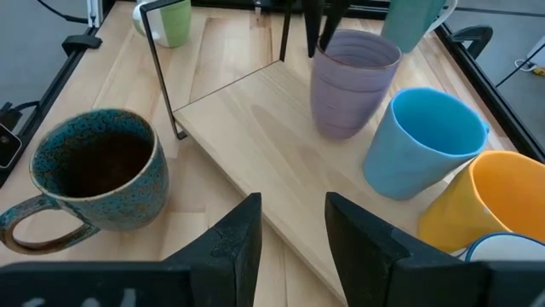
Question: After spinning the image a full circle, would the dark mug seen at (94,170) lie right or left of centre?
Answer: Left.

Question: Viewing the camera frame through a mirror by mistake, on which side of the gripper would the lilac mug seen at (352,81) seem to be, right or left?
Answer: Left.

Question: A horizontal scan of the image sees the dark mug seen at (94,170) before the lilac mug seen at (352,81). At which edge, left or right, does the scan finish?
Answer: Right.

